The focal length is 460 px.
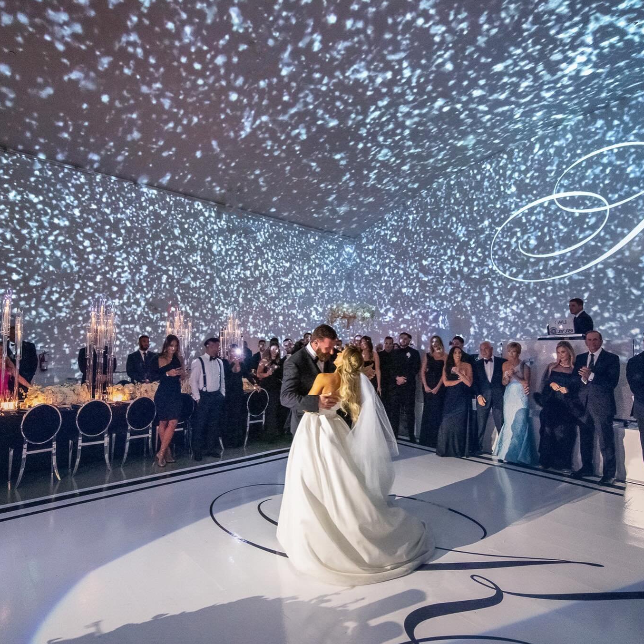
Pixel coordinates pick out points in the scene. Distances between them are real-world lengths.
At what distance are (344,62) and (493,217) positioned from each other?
3.85 meters

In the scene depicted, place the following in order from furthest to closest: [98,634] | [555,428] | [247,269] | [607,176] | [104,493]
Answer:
[247,269]
[607,176]
[555,428]
[104,493]
[98,634]

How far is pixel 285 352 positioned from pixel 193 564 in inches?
265

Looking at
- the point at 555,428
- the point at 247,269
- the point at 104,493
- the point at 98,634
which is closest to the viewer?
the point at 98,634

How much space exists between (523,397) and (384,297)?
16.1ft

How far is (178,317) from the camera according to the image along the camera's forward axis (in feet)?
27.3

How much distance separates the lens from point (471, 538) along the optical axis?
3.08 meters

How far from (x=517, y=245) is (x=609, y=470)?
12.9 feet

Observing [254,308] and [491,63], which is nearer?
[491,63]

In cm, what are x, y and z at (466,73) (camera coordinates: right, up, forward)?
(175, 301, 549)

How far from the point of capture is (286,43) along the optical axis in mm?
4786

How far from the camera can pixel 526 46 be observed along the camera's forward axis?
16.7 feet

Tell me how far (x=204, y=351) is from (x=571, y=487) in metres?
6.54

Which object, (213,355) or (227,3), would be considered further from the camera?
(213,355)

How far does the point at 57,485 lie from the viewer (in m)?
4.17

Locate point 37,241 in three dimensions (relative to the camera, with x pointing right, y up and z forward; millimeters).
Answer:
(-4350, 1226, 6997)

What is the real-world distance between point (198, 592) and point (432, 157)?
7.10 metres

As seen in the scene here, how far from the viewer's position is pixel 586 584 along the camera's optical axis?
2485 mm

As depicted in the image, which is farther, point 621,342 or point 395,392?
point 395,392

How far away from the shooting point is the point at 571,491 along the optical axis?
13.6 ft

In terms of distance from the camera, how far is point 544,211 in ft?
22.9

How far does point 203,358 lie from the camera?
5.16 meters

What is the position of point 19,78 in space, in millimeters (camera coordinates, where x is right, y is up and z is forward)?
(-3356, 2698, 5063)
